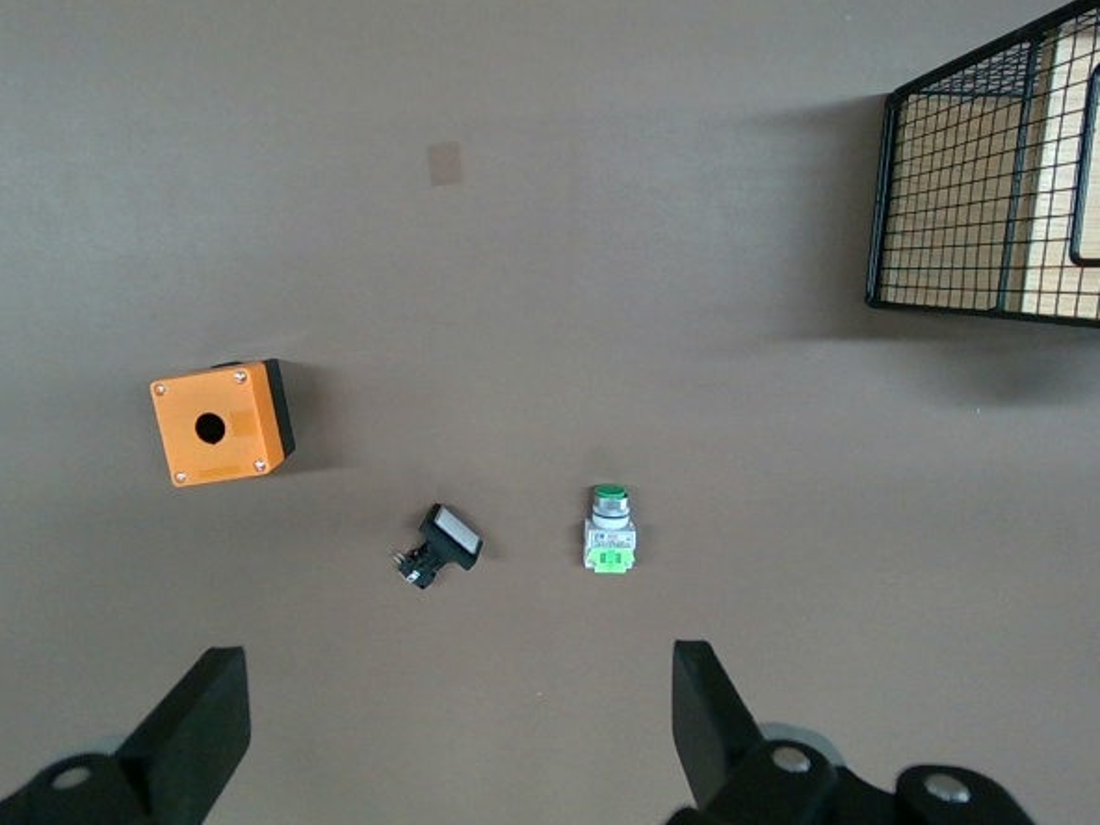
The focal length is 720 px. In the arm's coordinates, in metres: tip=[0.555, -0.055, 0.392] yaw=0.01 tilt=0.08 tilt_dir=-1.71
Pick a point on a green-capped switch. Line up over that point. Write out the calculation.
Green-capped switch: at (608, 530)
Spot straight below the gripper: (504, 380)
Offset right in the picture ≈ 0.079 m
Offset up in the picture ≈ -0.114 m
Picture right, in the arm's axes = (cos(yaw), sin(yaw)) = (cos(0.01), sin(0.01)) = (1.000, 0.010)
Picture up, in the arm's axes = (-sin(yaw), cos(yaw)) = (-0.010, 1.000)
Move = offset right × picture right + offset up × picture up = 0.079 × (1.000, 0.010) + (-0.114) × (-0.010, 1.000) = (0.080, -0.113) m
Target = tip + move = (0.555, -0.055) + (0.080, -0.113) = (0.635, -0.168) m
Length of the move = √(0.080² + (-0.113)²) = 0.138 m
Lined up to begin with (within 0.02 m)? 0.138 ≥ 0.02, so no
